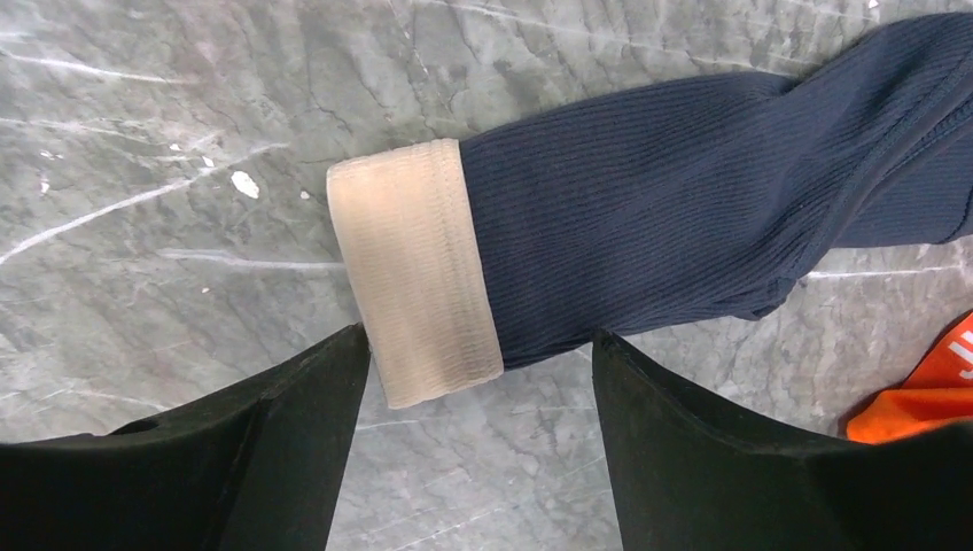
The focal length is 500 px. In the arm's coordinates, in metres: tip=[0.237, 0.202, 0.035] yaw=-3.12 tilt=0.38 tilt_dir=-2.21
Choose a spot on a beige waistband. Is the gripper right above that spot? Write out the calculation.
Beige waistband: at (396, 189)
Where the gripper would land: (476, 335)
Error right in the picture ≈ -0.018 m
Error up in the picture ≈ 0.045 m
Picture right, in the arm's axes = (cos(yaw), sin(yaw)) = (cos(-3.12), sin(-3.12)) = (-1.000, -0.022)
Picture up, in the arm's axes = (-sin(yaw), cos(yaw)) = (0.022, -1.000)
Move = error right · picture right + error up · picture up = -0.018 · (-1.000, -0.022) + 0.045 · (0.022, -1.000) = (0.019, -0.045) m
Goal = tip + move = (0.237, 0.202) + (0.019, -0.045) = (0.256, 0.157) m
Length of the move = √(0.019² + (-0.045)²) = 0.049 m
Lined up (within 0.02 m)? 0.049 ≥ 0.02, so no
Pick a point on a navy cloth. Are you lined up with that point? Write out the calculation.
Navy cloth: at (667, 195)
Where the gripper would land: (476, 335)
Error right in the picture ≈ 0.057 m
Error up in the picture ≈ 0.039 m
Picture right, in the arm's axes = (cos(yaw), sin(yaw)) = (cos(-3.12), sin(-3.12)) = (-1.000, -0.022)
Picture up, in the arm's axes = (-sin(yaw), cos(yaw)) = (0.022, -1.000)
Move = error right · picture right + error up · picture up = 0.057 · (-1.000, -0.022) + 0.039 · (0.022, -1.000) = (-0.056, -0.040) m
Goal = tip + move = (0.237, 0.202) + (-0.056, -0.040) = (0.181, 0.162) m
Length of the move = √((-0.056)² + (-0.040)²) = 0.069 m
Lined up (within 0.02 m)? 0.069 ≥ 0.02, so no
